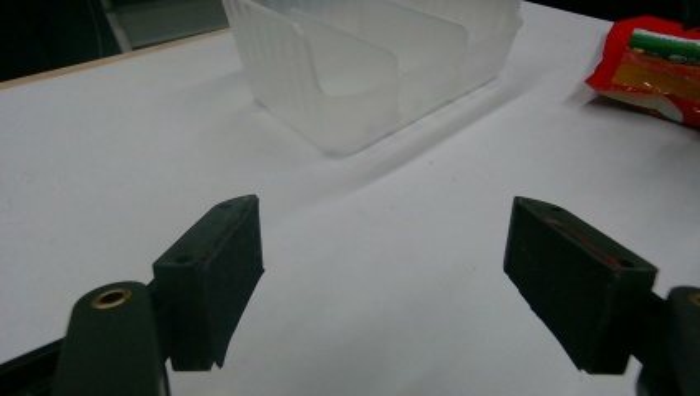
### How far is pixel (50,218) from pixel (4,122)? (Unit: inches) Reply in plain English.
Best guess: 5.9 inches.

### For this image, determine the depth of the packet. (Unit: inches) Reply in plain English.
12.4 inches.

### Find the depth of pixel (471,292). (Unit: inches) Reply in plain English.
Approximately 7.2 inches.

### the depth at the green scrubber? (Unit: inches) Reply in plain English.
I don't see a green scrubber.

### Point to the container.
(372,66)

